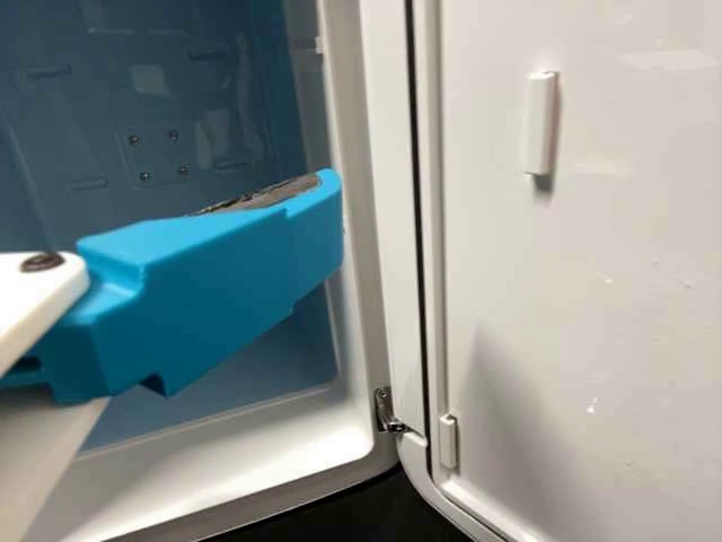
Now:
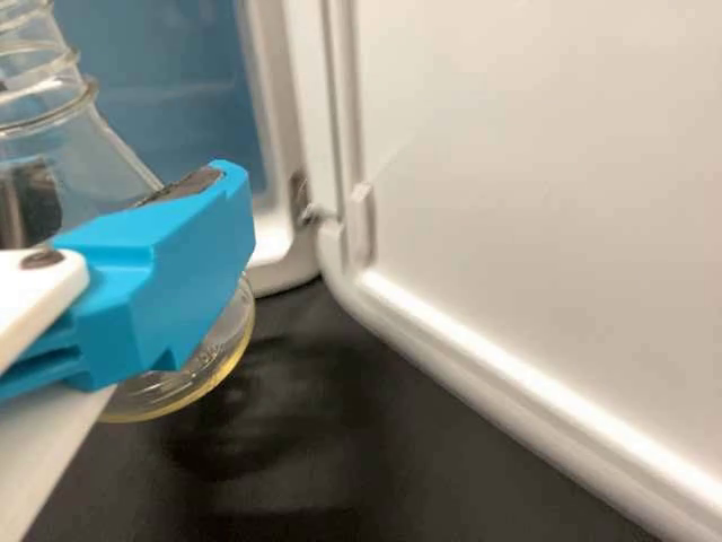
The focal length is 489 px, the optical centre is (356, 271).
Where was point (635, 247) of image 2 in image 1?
[709, 522]
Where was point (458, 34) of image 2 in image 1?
[542, 340]
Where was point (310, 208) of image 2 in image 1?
[397, 420]
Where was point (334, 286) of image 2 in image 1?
[417, 483]
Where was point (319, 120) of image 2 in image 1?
[410, 359]
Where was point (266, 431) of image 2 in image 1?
out of view
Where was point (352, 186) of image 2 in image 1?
[440, 413]
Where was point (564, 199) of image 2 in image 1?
[645, 474]
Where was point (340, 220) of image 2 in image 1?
[426, 434]
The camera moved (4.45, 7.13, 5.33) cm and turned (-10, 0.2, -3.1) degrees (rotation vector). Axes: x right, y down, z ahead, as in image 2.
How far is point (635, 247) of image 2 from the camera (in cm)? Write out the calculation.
In image 1: (709, 522)
Lens distortion: small
Without the rotation = (709, 522) rotated by (10, -0.2, 3.1) degrees = (670, 438)
Shift in y = 438 − 247 = 191 px
Pixels from centre = 438 − 271 = 167 px
Depth = (focal length × move down − pixels from centre × move ahead) / shift = (489 × 7.13 − 167 × 5.33) / 191 = (3486.57 − 890.11) / 191 = 2596.46 / 191 = 13.6 cm
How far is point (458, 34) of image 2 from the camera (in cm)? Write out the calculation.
In image 1: (542, 340)
Lens distortion: small
Without the rotation = (542, 340) rotated by (10, -0.2, 3.1) degrees = (536, 264)
Shift in y = 264 − 34 = 230 px
Pixels from centre = 264 − 271 = -7 px
Depth = (focal length × move down − pixels from centre × move ahead) / shift = (489 × 7.13 − (-7) × 5.33) / 230 = (3486.57 − (-37.31)) / 230 = 3523.88 / 230 = 15.3 cm
